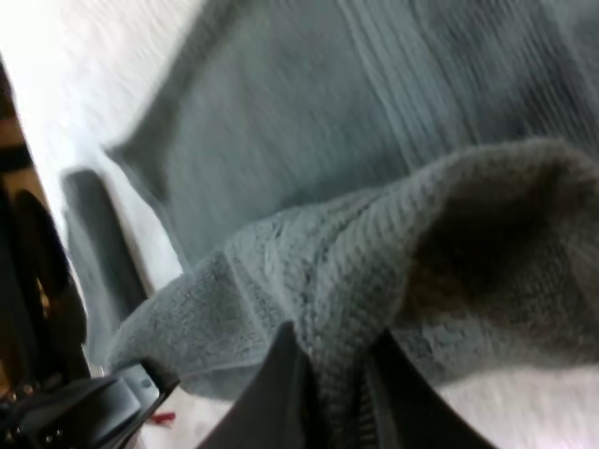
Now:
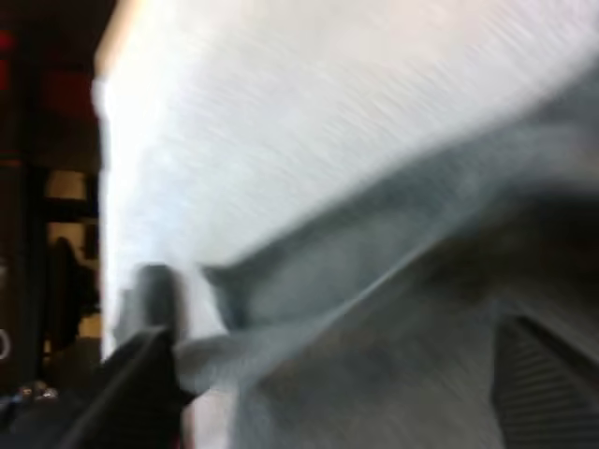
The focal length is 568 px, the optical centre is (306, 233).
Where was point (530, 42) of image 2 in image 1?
out of view
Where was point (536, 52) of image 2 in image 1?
out of view
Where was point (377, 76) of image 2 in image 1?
out of view
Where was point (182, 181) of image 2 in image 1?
[72, 89]
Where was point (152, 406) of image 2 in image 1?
on the gripper
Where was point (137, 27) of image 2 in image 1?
out of view
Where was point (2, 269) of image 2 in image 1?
out of view
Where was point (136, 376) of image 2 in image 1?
on the gripper
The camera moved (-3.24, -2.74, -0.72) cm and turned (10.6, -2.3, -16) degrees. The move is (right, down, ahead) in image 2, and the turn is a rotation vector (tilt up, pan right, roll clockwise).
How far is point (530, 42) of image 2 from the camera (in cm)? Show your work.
Same point in image 1: out of view, so can't triangulate
Depth by eye ≈ 18.6 cm
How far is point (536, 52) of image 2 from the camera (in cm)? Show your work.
Same point in image 1: out of view, so can't triangulate
Depth by eye ≈ 18.4 cm
